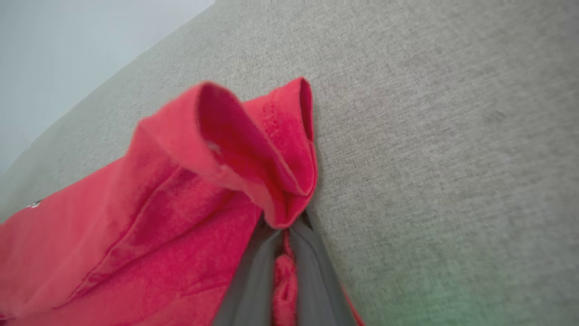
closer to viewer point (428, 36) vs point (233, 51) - point (428, 36)
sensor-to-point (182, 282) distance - 92 mm
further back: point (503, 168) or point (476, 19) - point (476, 19)
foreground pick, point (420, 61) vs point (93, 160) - point (420, 61)
